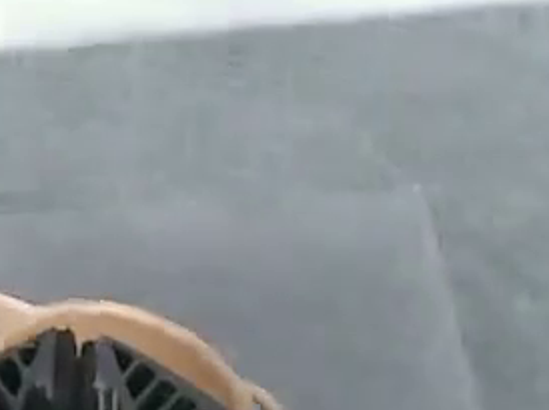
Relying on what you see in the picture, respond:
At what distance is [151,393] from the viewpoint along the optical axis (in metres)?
0.115

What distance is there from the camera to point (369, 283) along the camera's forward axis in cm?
42.9

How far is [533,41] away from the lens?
522 mm

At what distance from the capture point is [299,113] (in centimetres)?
47.7

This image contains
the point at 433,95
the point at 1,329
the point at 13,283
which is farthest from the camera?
the point at 433,95

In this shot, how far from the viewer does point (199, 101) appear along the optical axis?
18.64 inches

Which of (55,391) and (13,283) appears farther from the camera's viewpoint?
(13,283)

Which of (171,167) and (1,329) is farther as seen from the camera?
(171,167)

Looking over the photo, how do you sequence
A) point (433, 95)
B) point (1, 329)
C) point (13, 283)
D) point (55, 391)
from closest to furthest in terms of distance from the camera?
point (55, 391) → point (1, 329) → point (13, 283) → point (433, 95)

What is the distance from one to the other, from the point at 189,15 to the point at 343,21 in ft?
0.288

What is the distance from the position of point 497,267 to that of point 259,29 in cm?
18.1

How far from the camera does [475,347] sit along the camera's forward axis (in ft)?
1.376

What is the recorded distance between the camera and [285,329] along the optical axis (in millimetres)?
412

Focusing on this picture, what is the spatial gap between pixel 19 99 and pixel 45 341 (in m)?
0.356

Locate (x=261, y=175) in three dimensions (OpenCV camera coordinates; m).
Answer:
(-0.007, -0.015, 0.454)

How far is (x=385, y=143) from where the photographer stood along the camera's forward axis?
0.473 meters

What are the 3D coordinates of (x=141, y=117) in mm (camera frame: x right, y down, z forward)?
(-69, -46, 464)

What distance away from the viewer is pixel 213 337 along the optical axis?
0.405m

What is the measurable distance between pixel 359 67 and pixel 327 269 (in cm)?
12.7

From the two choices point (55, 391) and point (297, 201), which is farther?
point (297, 201)

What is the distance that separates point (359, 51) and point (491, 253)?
0.134 m

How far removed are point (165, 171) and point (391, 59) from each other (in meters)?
0.144

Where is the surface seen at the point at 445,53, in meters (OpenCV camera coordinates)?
(0.092, -0.083, 0.511)
